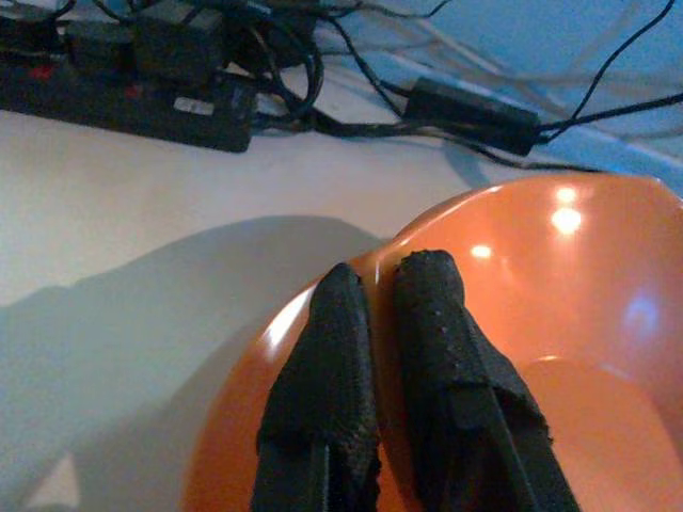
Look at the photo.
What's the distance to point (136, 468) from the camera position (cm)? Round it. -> 13cm
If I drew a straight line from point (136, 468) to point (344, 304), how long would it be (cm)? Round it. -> 10cm
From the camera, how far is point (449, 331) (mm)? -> 69mm
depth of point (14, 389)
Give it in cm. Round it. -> 14cm
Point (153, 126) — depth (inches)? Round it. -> 11in
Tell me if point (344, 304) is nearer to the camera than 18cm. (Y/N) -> Y
